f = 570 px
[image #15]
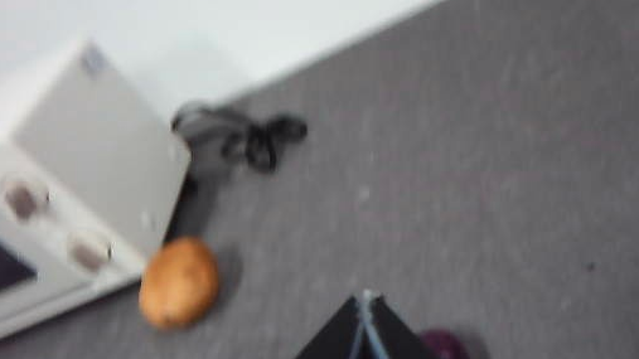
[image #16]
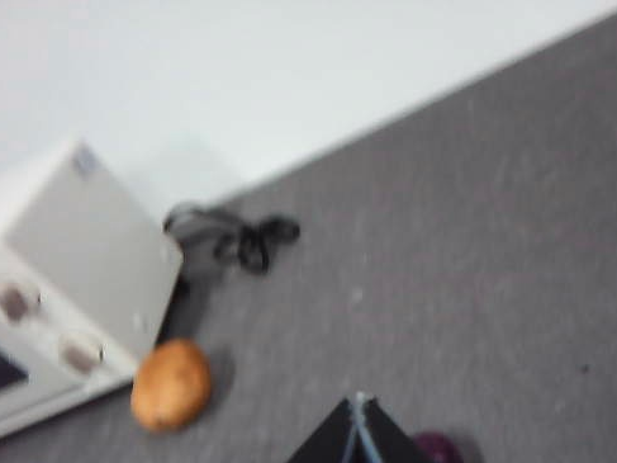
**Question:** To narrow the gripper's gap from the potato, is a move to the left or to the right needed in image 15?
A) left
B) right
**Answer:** A)

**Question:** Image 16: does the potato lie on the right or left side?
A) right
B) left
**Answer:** B)

